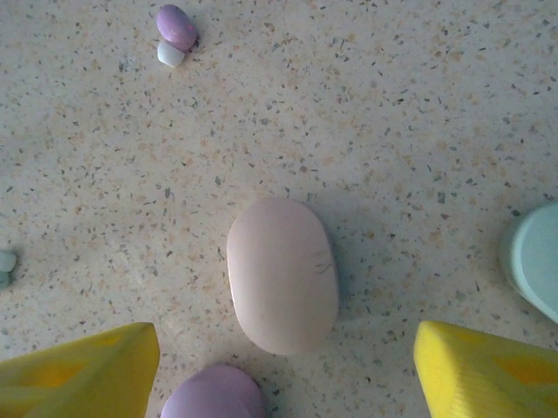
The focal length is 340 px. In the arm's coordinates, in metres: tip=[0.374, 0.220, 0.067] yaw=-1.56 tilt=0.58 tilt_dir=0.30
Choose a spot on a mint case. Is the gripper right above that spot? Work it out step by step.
Mint case: at (534, 261)
Going straight down, the gripper lands at: (304, 310)
Error right in the picture ≈ 0.077 m
Error up in the picture ≈ 0.019 m
Picture right, in the arm's axes = (cos(yaw), sin(yaw)) = (cos(-1.56), sin(-1.56)) = (0.011, -1.000)
Picture up, in the arm's axes = (-sin(yaw), cos(yaw)) = (1.000, 0.011)
Move = error right × picture right + error up × picture up = 0.077 × (0.011, -1.000) + 0.019 × (1.000, 0.011) = (0.020, -0.077) m
New position = tip + move = (0.374, 0.220) + (0.020, -0.077) = (0.394, 0.143) m
Length of the move = √(0.020² + (-0.077)²) = 0.080 m
Lined up (within 0.02 m)? 0.080 ≥ 0.02, so no
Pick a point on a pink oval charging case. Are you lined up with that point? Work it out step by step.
Pink oval charging case: at (282, 274)
Going straight down, the gripper lands at: (304, 310)
Error right in the picture ≈ -0.008 m
Error up in the picture ≈ 0.013 m
Picture right, in the arm's axes = (cos(yaw), sin(yaw)) = (cos(-1.56), sin(-1.56)) = (0.011, -1.000)
Picture up, in the arm's axes = (-sin(yaw), cos(yaw)) = (1.000, 0.011)
Move = error right × picture right + error up × picture up = -0.008 × (0.011, -1.000) + 0.013 × (1.000, 0.011) = (0.013, 0.008) m
New position = tip + move = (0.374, 0.220) + (0.013, 0.008) = (0.387, 0.228) m
Length of the move = √(0.013² + 0.008²) = 0.015 m
Lined up (within 0.02 m)? 0.015 < 0.02, so yes
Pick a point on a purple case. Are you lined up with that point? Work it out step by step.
Purple case: at (214, 394)
Going straight down, the gripper lands at: (304, 310)
Error right in the picture ≈ -0.034 m
Error up in the picture ≈ -0.033 m
Picture right, in the arm's axes = (cos(yaw), sin(yaw)) = (cos(-1.56), sin(-1.56)) = (0.011, -1.000)
Picture up, in the arm's axes = (-sin(yaw), cos(yaw)) = (1.000, 0.011)
Move = error right × picture right + error up × picture up = -0.034 × (0.011, -1.000) + (-0.033) × (1.000, 0.011) = (-0.033, 0.034) m
New position = tip + move = (0.374, 0.220) + (-0.033, 0.034) = (0.341, 0.254) m
Length of the move = √((-0.033)² + 0.034²) = 0.047 m
Lined up (within 0.02 m)? 0.047 ≥ 0.02, so no
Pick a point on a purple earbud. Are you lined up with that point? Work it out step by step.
Purple earbud: at (176, 28)
Going straight down, the gripper lands at: (304, 310)
Error right in the picture ≈ -0.057 m
Error up in the picture ≈ 0.125 m
Picture right, in the arm's axes = (cos(yaw), sin(yaw)) = (cos(-1.56), sin(-1.56)) = (0.011, -1.000)
Picture up, in the arm's axes = (-sin(yaw), cos(yaw)) = (1.000, 0.011)
Move = error right × picture right + error up × picture up = -0.057 × (0.011, -1.000) + 0.125 × (1.000, 0.011) = (0.124, 0.058) m
New position = tip + move = (0.374, 0.220) + (0.124, 0.058) = (0.498, 0.278) m
Length of the move = √(0.124² + 0.058²) = 0.137 m
Lined up (within 0.02 m)? 0.137 ≥ 0.02, so no
